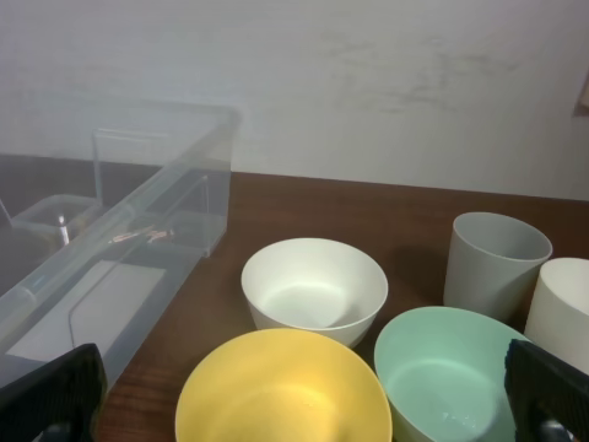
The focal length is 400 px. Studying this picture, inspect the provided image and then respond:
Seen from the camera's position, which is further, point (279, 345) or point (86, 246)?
point (279, 345)

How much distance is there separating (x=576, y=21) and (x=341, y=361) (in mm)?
517

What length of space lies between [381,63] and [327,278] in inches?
12.55

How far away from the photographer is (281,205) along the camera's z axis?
0.537 metres

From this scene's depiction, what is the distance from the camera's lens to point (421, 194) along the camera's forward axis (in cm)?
58.9

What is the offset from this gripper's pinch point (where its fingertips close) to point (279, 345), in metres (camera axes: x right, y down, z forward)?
(-0.010, 0.050, 0.175)

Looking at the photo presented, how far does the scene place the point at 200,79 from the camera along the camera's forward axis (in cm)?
56.8

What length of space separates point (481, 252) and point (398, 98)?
0.316 meters

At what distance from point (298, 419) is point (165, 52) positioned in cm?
50.3

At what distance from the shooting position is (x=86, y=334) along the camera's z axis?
224mm

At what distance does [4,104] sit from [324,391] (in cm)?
65.7

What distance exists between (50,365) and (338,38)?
531 millimetres

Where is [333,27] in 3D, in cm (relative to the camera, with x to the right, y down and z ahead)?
(5.1, -25.3, 51.8)

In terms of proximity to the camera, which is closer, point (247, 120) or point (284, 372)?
point (284, 372)

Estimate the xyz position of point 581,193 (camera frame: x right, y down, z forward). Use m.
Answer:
(0.430, -0.041, 0.590)

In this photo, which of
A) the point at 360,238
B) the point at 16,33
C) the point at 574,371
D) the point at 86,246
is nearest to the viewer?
the point at 574,371

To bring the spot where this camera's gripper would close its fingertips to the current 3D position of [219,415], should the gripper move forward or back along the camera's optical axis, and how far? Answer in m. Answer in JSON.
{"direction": "forward", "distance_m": 0.159}

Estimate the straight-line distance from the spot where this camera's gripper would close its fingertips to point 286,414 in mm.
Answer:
196

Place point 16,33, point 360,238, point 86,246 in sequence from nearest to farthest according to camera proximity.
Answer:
point 86,246 < point 360,238 < point 16,33

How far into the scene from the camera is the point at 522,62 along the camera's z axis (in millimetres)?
514

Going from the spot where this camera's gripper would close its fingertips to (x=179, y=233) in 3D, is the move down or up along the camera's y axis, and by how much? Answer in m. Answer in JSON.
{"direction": "up", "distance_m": 0.023}

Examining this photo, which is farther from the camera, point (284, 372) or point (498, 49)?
point (498, 49)

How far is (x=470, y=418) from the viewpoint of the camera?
0.272 m

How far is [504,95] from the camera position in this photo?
53.6 centimetres

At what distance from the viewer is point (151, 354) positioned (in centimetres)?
31.0

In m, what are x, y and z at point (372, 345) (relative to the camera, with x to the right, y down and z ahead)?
(0.064, 0.103, 0.328)

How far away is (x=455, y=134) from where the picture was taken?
0.569 m
